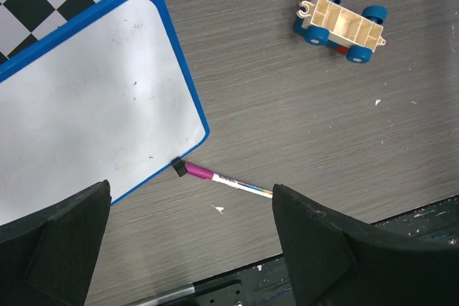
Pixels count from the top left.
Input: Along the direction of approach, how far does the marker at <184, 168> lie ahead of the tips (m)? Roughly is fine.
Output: approximately 0.12 m
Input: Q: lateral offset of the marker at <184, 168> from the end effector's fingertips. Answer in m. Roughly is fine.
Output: left 0.01 m
